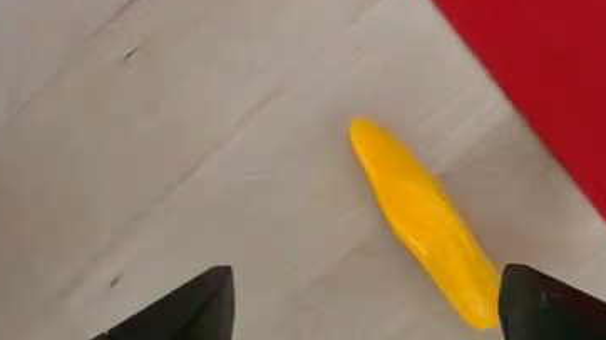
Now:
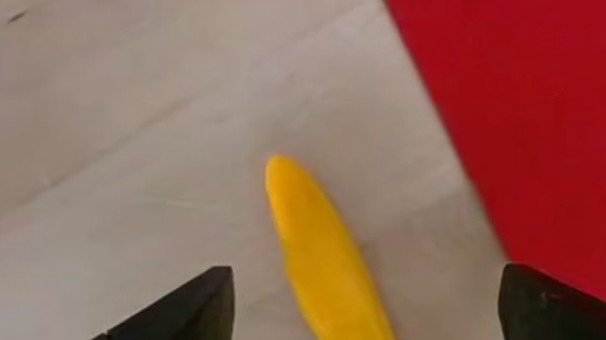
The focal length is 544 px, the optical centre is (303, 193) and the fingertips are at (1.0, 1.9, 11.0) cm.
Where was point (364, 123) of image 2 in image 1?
[420, 79]
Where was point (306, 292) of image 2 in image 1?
[401, 221]
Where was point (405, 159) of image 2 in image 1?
[459, 102]
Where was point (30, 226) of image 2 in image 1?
[170, 217]
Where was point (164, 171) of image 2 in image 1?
[268, 150]
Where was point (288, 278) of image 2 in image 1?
[384, 214]
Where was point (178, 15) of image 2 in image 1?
[255, 25]
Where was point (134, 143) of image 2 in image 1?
[240, 134]
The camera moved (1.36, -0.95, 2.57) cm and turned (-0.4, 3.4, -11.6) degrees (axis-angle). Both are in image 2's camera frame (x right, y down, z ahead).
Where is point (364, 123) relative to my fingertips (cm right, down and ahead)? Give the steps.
In image 1: (420, 79)
Lens distortion: small
Without the rotation = (420, 79) rotated by (0.4, -3.4, 11.6) degrees = (408, 99)
Disparity in x = 408 - 364 = 44 px
Pixels from centre = 408 - 303 = 105 px
Depth = (focal length × move right - pixels from centre × move ahead) / disparity = (544 × 1.36 - 105 × 2.57) / 44 = (739.84 - 269.85) / 44 = 469.99 / 44 = 10.7 cm
Right of the camera = (x - centre x) × depth / focal length = (364 - 303) × 10.7 / 544 = 1.2 cm
Down from the camera = (y - centre y) × depth / focal length = (123 - 193) × 10.7 / 544 = -1.4 cm
Offset = (right, down, depth) - fingertips = (1.2, -1.4, 10.7) - (1.0, 1.9, 11.0) = (0.2, -3.3, -0.3) cm
Would the fingertips close on that exact spot? no
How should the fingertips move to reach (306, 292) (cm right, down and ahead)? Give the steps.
In image 1: (401, 221)
Lens distortion: small
Without the rotation = (401, 221) rotated by (0.4, -3.4, 11.6) degrees = (361, 233)
Disparity in y = 233 - 292 = -59 px
Pixels from centre = 233 - 193 = 40 px
Depth = (focal length × move down - pixels from centre × move ahead) / disparity = (544 × (-0.95) - 40 × 2.57) / (-59) = (-516.8 - 102.8) / (-59) = -619.6 / (-59) = 10.5 cm
Right of the camera = (x - centre x) × depth / focal length = (306 - 303) × 10.5 / 544 = 0.1 cm
Down from the camera = (y - centre y) × depth / focal length = (292 - 193) × 10.5 / 544 = 1.9 cm
Offset = (right, down, depth) - fingertips = (0.1, 1.9, 10.5) - (1.0, 1.9, 11.0) = (-0.9, 0.0, -0.5) cm
Would the fingertips close on that exact spot? yes
